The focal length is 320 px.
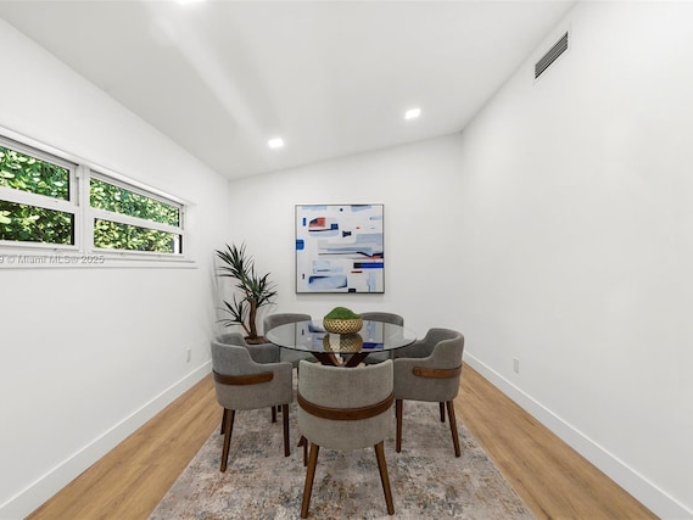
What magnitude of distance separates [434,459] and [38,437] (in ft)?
7.90

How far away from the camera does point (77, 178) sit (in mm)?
2186

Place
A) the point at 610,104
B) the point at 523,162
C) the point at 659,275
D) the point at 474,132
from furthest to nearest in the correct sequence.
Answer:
the point at 474,132
the point at 523,162
the point at 610,104
the point at 659,275

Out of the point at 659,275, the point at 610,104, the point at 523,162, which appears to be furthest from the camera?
the point at 523,162

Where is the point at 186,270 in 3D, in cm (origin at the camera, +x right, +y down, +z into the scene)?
(-176, 12, 350)

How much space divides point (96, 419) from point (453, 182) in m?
4.68

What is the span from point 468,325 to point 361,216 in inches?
82.8

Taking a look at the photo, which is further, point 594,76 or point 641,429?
point 594,76

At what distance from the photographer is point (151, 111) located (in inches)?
103

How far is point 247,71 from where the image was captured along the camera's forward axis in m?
2.35

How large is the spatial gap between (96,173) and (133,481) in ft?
6.98

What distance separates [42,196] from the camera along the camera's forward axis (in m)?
1.90

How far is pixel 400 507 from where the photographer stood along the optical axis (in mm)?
1780

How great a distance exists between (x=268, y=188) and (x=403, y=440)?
3674 millimetres

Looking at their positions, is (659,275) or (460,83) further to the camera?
(460,83)

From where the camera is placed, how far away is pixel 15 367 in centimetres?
167

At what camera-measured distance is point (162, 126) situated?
114 inches

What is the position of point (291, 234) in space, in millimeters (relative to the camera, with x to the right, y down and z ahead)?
(-807, -374, 4713)

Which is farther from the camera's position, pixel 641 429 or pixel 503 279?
pixel 503 279

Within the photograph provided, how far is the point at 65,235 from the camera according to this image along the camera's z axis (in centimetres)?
209

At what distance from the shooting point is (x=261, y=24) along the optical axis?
1.95m

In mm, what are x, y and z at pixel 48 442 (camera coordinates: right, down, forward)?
(-1737, 1062, 1831)

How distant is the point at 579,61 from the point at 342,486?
331 cm
